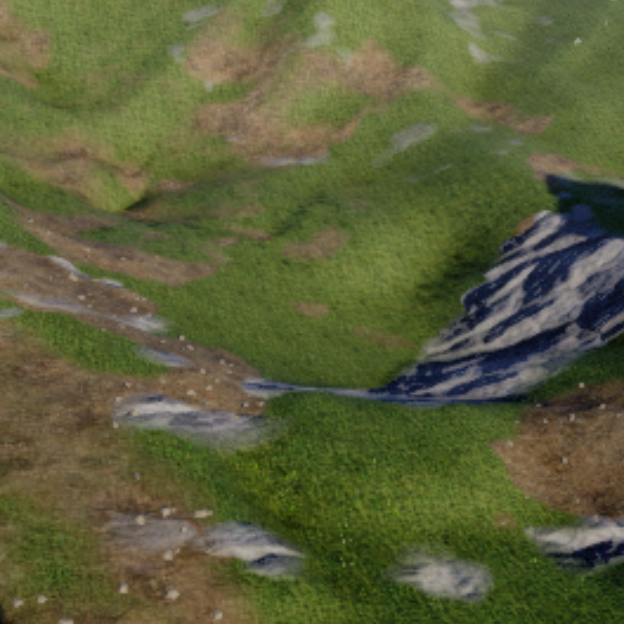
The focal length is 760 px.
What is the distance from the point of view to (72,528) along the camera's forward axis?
18597 millimetres

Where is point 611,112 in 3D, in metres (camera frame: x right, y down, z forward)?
(22.46, -14.33, 58.29)

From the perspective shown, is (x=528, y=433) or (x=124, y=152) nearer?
(x=528, y=433)

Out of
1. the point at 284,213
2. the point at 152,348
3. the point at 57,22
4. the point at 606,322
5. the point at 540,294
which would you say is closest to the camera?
the point at 152,348

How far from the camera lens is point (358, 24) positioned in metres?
63.4

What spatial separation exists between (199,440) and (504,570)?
33.2ft

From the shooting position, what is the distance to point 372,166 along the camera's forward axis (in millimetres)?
54256

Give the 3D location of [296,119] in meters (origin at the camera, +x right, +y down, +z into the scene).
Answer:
(-0.69, -12.90, 57.98)

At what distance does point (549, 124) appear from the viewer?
57549 millimetres

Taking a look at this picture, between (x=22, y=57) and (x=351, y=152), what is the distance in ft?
75.0

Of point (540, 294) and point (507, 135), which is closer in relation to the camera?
point (540, 294)

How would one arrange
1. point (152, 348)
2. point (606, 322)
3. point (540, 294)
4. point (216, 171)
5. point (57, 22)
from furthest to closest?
point (57, 22), point (216, 171), point (540, 294), point (606, 322), point (152, 348)

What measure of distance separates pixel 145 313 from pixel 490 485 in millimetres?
16918

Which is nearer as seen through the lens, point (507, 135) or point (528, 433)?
point (528, 433)

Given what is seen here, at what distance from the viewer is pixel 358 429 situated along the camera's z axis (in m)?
25.2

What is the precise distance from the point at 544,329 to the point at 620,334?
13.6 ft

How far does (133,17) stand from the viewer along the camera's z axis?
205ft

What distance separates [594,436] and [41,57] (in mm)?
48098

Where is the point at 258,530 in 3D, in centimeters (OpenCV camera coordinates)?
(-141, 594, 1989)

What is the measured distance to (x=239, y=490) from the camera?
2200 centimetres

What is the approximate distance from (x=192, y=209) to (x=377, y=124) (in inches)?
655

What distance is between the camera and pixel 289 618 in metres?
17.0

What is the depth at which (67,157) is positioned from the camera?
51.4m
